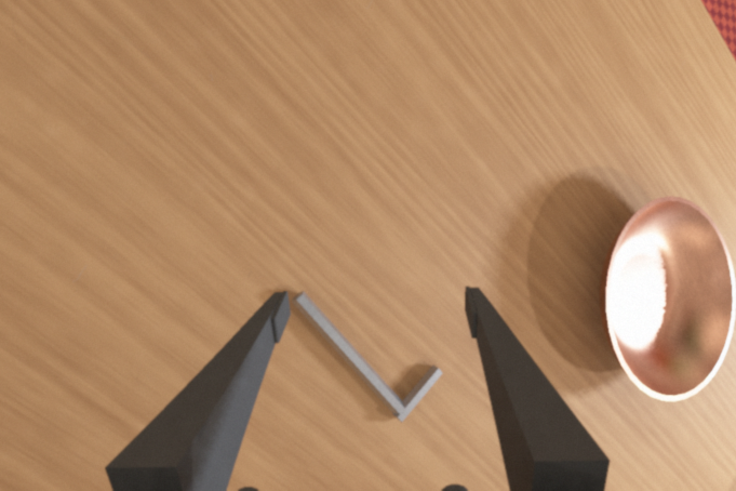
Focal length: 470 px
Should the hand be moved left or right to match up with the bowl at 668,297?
Right.
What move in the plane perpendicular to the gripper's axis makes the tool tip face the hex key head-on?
Left 1.0 cm, down 6.6 cm.
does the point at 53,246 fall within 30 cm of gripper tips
Yes.
